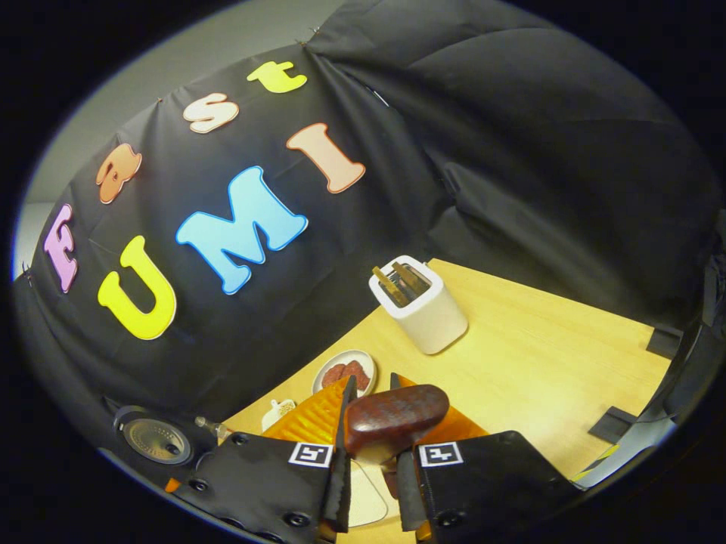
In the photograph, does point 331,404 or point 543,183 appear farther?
point 543,183

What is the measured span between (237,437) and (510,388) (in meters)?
0.40

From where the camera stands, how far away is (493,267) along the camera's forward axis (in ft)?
2.79

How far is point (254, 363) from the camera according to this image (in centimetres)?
69.8

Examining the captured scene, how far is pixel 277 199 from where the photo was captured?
0.68 m

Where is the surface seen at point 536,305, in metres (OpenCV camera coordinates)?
(0.342, 0.073, 0.386)

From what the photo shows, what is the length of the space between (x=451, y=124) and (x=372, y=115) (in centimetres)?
30.2

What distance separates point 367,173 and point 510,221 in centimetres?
52.8

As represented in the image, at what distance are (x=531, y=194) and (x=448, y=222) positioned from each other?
0.35m

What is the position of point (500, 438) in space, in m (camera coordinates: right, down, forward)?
(0.050, 0.070, 0.058)

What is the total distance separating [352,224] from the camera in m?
0.79

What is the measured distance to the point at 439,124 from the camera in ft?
2.09

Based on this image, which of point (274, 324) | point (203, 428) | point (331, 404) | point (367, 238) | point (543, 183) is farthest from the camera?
point (367, 238)

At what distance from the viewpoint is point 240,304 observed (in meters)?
0.67

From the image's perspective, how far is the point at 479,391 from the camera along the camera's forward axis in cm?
33.0

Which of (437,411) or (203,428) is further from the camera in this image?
(203,428)

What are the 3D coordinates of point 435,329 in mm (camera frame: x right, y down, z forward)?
(133, 119, 422)

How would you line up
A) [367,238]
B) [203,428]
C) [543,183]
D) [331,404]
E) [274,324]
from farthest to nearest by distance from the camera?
[367,238], [274,324], [543,183], [203,428], [331,404]

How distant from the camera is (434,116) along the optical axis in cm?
62.3

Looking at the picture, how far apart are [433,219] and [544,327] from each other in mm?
637

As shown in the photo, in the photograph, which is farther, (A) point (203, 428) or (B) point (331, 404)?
(A) point (203, 428)

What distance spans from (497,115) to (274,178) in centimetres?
69.7

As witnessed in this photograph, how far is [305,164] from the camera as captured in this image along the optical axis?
2.318ft
